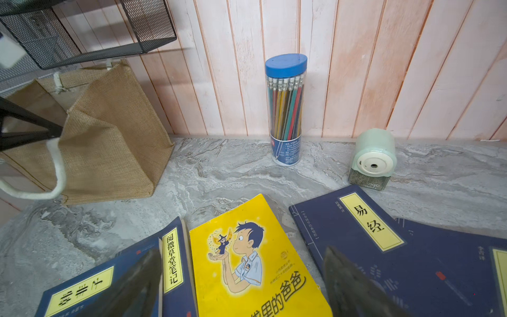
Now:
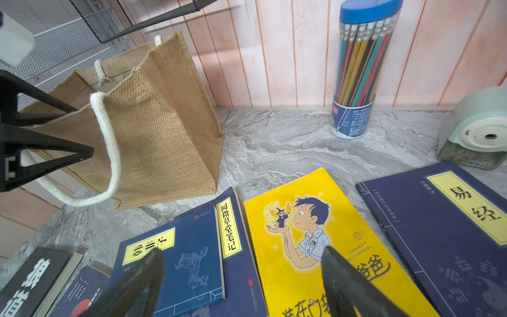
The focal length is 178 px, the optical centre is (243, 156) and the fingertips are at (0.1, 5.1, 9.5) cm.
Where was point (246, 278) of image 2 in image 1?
[184, 311]
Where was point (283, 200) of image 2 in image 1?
[226, 226]
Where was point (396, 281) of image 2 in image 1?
[309, 293]
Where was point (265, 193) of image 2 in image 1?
[210, 221]
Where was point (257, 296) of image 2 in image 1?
out of view
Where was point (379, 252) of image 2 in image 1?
[299, 268]
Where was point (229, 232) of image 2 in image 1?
[173, 264]
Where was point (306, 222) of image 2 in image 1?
[244, 246]
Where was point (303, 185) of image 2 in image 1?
[244, 210]
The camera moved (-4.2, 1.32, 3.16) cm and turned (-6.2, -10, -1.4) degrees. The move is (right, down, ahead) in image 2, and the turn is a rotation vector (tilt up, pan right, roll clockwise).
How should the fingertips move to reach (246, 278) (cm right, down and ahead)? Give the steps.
Same point in image 1: (184, 311)
Lens distortion: small
Without the rotation = (184, 311) rotated by (6.2, 10, 1.4) degrees = (217, 274)
Disparity in x = 217 - 246 = -29 px
Pixels from centre = 217 - 243 = -26 px
Depth = (focal length * move right - pixels from centre * move ahead) / disparity = (178 * (-4.2) - (-26) * 3.16) / (-29) = (-747.6 - (-82.16)) / (-29) = -665.44 / (-29) = 22.9 cm
Right of the camera ~ 0.4 cm
Down from the camera ~ 14.7 cm
Offset = (right, down, depth) - fingertips = (0.4, 14.7, 22.9) - (0.1, 5.1, 9.5) = (0.3, 9.6, 13.4) cm
Would closing now pinch that exact spot? no
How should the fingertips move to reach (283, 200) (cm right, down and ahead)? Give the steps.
Same point in image 1: (226, 226)
Lens distortion: small
Without the rotation = (226, 226) rotated by (6.2, 10, 1.4) degrees = (256, 204)
Disparity in x = 256 - 283 = -27 px
Pixels from centre = 256 - 243 = 13 px
Depth = (focal length * move right - pixels from centre * move ahead) / disparity = (178 * (-4.2) - 13 * 3.16) / (-27) = (-747.6 - 41.08) / (-27) = -788.68 / (-27) = 29.2 cm
Right of the camera ~ 6.6 cm
Down from the camera ~ 6.7 cm
Offset = (right, down, depth) - fingertips = (6.6, 6.7, 29.2) - (0.1, 5.1, 9.5) = (6.5, 1.6, 19.7) cm
Would closing now pinch that exact spot? no
